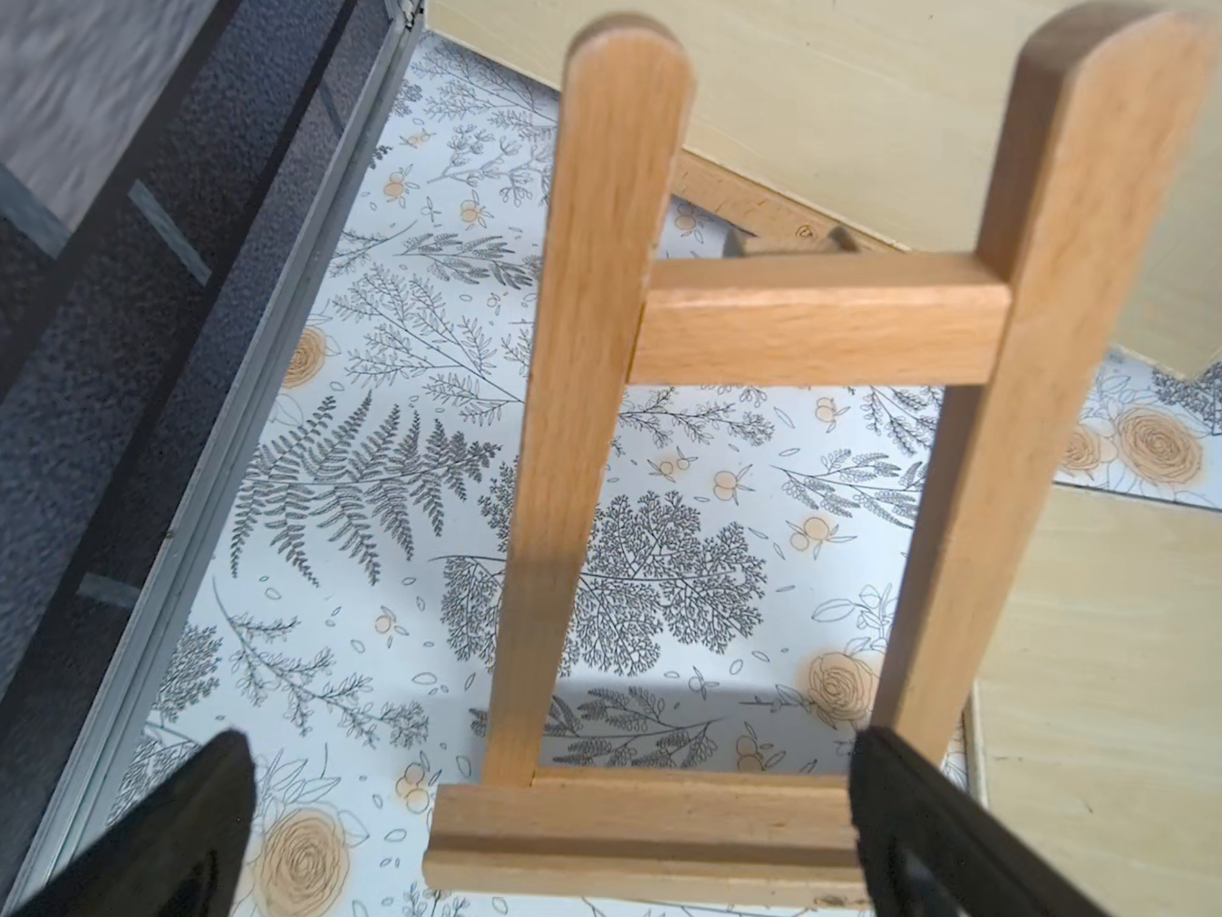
Prompt: How far into the scene is the slat located at (858, 317), counting from the camera?
Response: Looks like 104 millimeters.

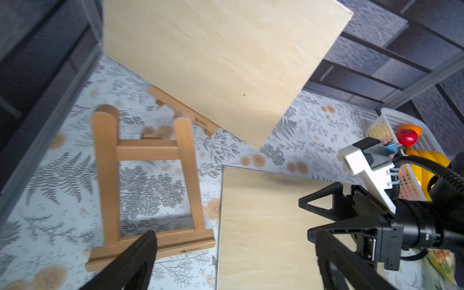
Prompt: How far into the scene is the slat located at (144, 149), counting from the camera?
Response: Looks like 176 millimeters.

